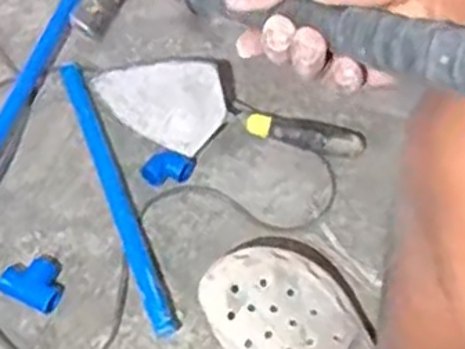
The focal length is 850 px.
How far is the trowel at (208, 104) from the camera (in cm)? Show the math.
Edges: (90, 80), (364, 148)
Physical size: about 30.5 cm
Size in the image = sqrt((364 - 90)^2 + (148 - 80)^2) = 282 px
Distance from the camera = focal length * physical size / size in the image = 850 * 30.5 / 282 = 91.9 cm
